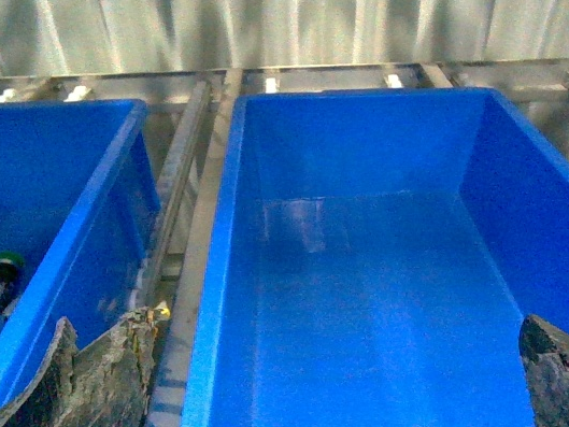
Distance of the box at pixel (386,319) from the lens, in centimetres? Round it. It's roughly 50 centimetres from the lens.
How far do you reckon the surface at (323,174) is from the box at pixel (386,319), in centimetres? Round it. Looks like 27 centimetres.
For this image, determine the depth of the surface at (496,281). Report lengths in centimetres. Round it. The surface at (496,281) sits about 54 centimetres away.
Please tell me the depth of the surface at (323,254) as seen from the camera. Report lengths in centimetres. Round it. Somewhere near 60 centimetres.
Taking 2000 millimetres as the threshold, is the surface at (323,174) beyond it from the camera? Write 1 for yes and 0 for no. 0
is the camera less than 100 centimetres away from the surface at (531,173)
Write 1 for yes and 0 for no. 1
